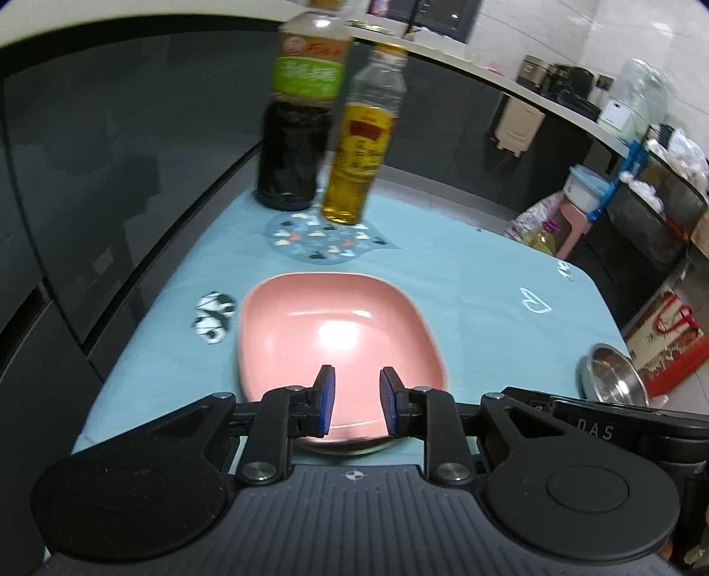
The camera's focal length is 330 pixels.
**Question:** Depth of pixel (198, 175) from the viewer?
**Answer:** 50.5 cm

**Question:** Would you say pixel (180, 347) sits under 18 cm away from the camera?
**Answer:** no

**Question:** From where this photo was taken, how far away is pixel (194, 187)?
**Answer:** 50.7 cm

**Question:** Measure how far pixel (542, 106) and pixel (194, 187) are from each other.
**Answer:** 159.0 cm

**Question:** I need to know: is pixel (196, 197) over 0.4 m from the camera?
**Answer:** yes

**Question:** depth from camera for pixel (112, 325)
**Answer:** 35.1 cm

